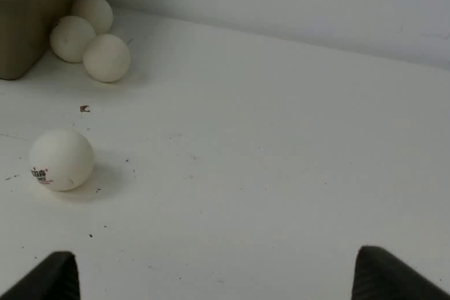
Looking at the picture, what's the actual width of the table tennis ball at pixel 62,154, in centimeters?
4cm
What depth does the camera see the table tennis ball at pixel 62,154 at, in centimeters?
33cm
